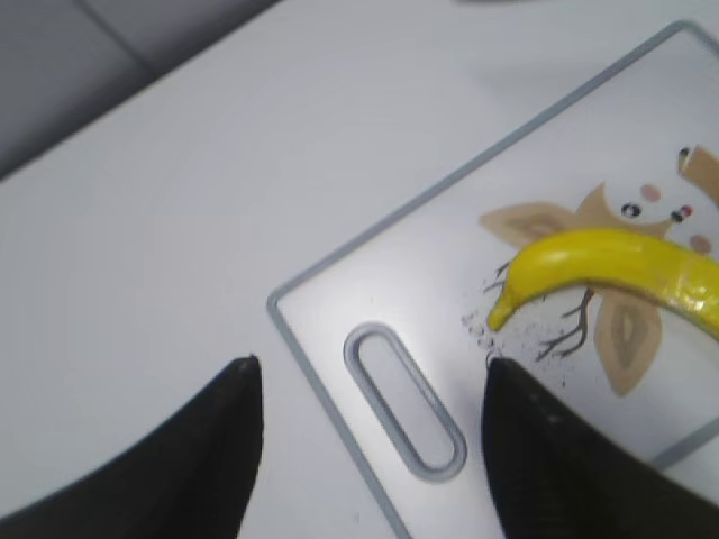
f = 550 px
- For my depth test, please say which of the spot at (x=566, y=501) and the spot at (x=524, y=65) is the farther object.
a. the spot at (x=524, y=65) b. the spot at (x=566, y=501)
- a. the spot at (x=524, y=65)
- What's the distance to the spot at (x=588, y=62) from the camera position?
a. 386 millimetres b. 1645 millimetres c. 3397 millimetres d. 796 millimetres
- a. 386 millimetres
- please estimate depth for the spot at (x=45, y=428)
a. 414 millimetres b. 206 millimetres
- a. 414 millimetres
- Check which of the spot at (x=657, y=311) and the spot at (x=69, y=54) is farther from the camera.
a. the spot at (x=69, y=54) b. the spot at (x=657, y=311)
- a. the spot at (x=69, y=54)
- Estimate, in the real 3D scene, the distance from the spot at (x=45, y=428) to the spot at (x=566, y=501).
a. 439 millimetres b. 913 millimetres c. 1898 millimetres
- a. 439 millimetres
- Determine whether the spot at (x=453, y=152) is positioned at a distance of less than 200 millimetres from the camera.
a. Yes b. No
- b. No
